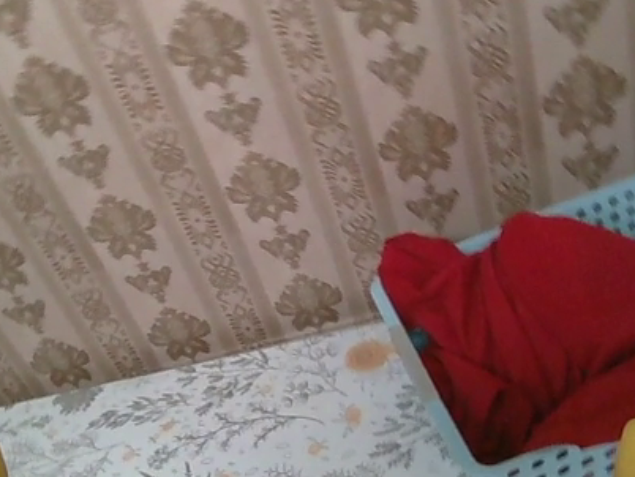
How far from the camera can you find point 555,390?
1.326 ft

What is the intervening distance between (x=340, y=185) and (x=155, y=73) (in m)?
0.184

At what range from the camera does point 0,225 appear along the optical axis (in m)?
0.570

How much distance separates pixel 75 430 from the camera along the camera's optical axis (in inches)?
23.64

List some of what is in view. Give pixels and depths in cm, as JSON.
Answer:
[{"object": "inside-out t-shirt", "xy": [567, 330], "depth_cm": 40.7}]

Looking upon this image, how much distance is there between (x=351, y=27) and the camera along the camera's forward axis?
1.565 ft

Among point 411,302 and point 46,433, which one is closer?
point 411,302

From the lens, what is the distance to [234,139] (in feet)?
1.728

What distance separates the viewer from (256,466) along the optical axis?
0.503 metres

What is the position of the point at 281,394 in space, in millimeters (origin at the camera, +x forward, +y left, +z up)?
(561, 32, -140)

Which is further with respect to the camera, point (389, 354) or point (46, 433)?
point (46, 433)

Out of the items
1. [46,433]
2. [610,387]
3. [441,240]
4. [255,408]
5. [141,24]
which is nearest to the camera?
[610,387]

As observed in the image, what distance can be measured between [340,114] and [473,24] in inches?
4.97

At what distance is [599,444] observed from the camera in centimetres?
34.2

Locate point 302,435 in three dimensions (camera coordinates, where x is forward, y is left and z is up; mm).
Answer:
(515, 13, -162)

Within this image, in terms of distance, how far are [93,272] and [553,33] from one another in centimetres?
46.4

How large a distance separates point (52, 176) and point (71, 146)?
0.121 ft

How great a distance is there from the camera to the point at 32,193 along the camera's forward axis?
0.552 metres
